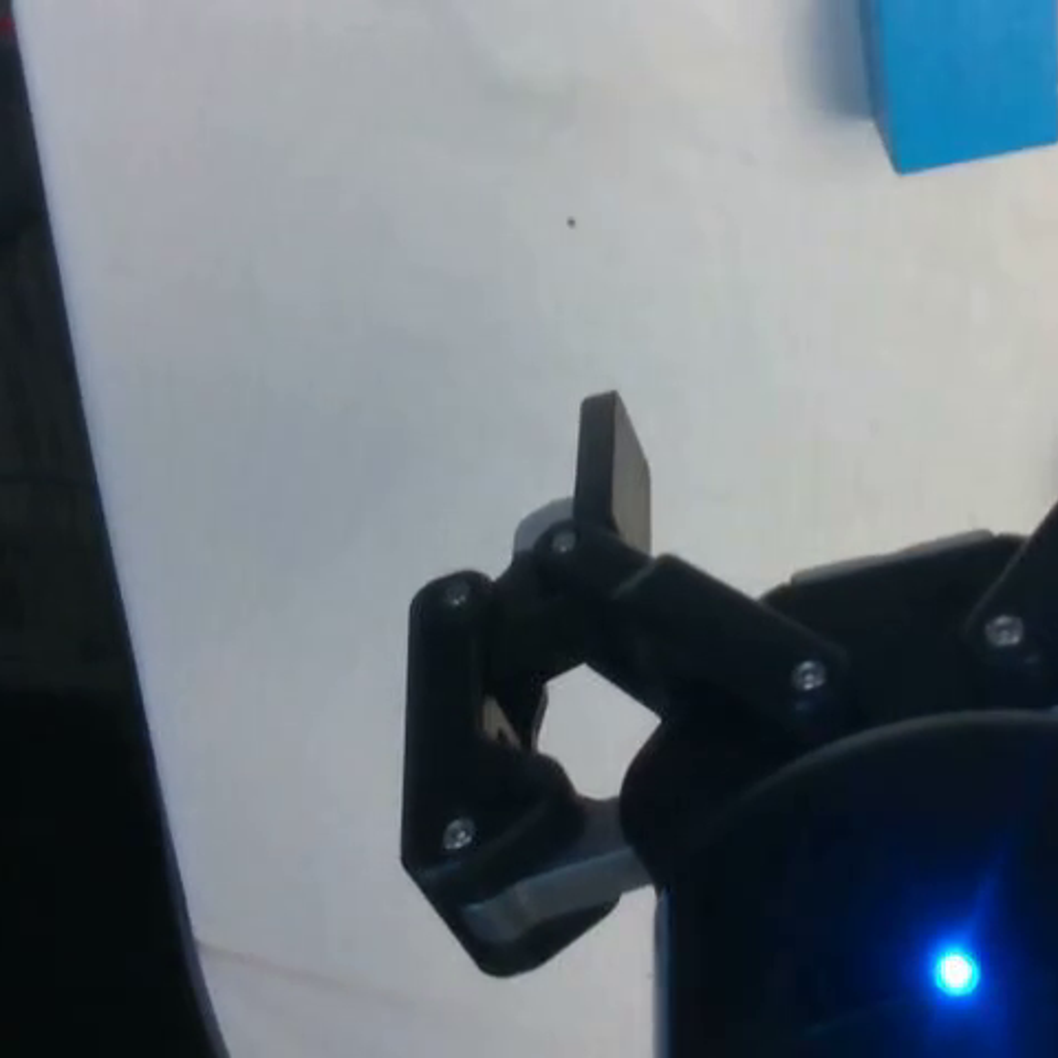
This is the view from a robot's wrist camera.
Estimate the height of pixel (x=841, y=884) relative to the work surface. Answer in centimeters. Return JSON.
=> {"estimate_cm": 35.1}
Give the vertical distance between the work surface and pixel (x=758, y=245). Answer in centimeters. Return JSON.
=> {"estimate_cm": 0.0}
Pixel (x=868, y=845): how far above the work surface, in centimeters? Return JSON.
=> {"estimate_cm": 34.7}
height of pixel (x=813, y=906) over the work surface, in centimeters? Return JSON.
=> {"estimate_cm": 35.2}
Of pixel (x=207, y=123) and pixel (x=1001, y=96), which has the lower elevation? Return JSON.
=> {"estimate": "pixel (x=207, y=123)"}
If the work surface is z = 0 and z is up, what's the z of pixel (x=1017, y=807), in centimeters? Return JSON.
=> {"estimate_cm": 34.6}
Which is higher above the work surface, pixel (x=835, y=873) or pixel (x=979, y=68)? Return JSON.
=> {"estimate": "pixel (x=835, y=873)"}
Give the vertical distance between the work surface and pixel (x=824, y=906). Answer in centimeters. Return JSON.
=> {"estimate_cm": 35.2}
